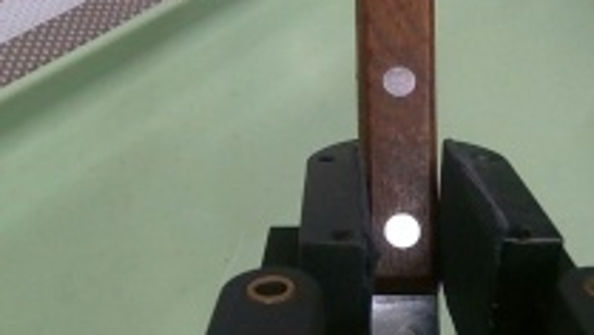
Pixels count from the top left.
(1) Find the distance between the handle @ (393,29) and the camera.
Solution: approximately 4.0in
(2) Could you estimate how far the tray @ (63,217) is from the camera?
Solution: approximately 5.8in
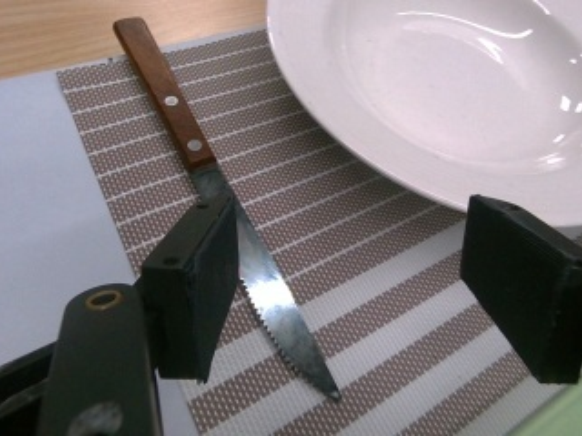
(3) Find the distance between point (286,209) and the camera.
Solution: approximately 7.0in
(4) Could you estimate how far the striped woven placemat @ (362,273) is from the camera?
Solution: approximately 6.6in
